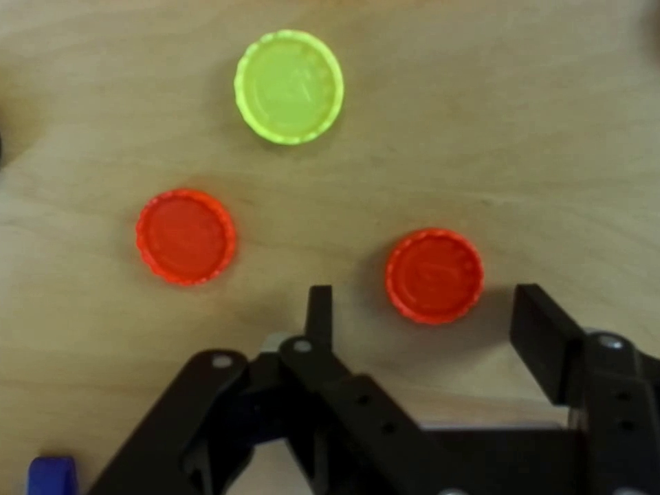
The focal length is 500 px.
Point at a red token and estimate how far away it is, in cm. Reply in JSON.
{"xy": [435, 276], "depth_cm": 16.6}
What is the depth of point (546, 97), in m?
0.15
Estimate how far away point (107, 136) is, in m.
0.16
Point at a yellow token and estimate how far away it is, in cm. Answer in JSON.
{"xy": [289, 86], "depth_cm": 15.2}
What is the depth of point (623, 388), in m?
0.10
